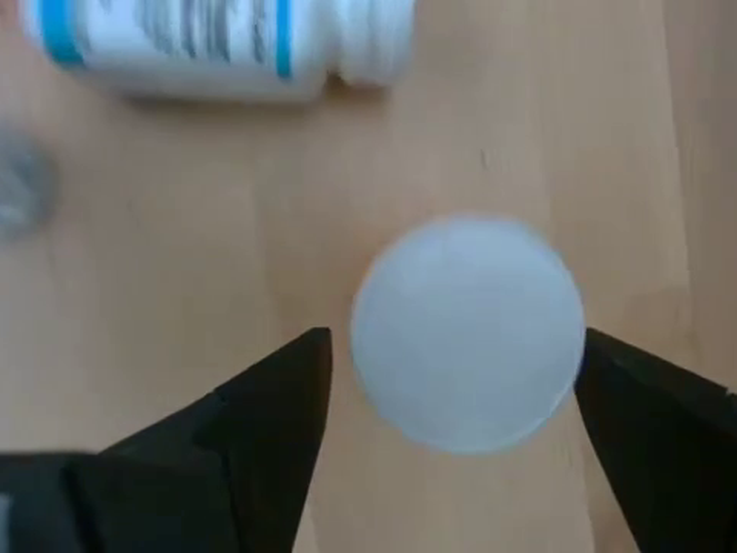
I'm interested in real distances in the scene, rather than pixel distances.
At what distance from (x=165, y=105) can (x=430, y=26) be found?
3.24 inches

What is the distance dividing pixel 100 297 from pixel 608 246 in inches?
6.24

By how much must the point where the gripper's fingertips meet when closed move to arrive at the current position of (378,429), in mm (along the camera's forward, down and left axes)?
(49, 30, 14)

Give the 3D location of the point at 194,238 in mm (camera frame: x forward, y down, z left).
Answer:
(149, -11, 50)

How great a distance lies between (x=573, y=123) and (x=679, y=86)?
4.1 cm

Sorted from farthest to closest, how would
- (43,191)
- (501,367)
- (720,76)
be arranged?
1. (720,76)
2. (43,191)
3. (501,367)

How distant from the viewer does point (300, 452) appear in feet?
0.309

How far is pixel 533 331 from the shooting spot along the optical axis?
0.092 meters

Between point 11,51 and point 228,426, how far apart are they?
134 mm

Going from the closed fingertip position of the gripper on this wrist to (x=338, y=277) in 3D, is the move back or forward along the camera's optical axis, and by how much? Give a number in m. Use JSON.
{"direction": "forward", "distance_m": 0.046}

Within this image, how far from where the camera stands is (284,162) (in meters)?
0.150

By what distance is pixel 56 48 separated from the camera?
11.1 cm

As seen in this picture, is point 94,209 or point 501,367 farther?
point 94,209

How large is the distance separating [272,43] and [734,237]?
16.4 cm

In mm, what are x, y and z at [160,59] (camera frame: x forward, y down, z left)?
(113, -48, 46)

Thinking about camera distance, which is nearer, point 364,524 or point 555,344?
point 555,344

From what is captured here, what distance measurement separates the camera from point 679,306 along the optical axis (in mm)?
166

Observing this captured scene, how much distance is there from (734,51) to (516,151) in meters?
0.087

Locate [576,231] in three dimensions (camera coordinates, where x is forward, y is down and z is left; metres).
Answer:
(0.161, -0.015, -0.069)

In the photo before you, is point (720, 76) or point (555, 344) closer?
point (555, 344)

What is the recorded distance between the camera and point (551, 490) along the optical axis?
6.49 inches

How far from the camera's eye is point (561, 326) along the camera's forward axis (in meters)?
0.093

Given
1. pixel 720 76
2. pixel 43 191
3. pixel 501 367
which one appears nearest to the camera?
pixel 501 367

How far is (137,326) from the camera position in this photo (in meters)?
0.148

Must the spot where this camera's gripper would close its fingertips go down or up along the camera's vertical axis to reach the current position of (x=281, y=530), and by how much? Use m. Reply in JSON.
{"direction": "down", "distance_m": 0.025}

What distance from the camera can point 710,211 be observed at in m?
0.165

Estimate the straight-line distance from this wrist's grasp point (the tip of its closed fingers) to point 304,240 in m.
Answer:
0.064
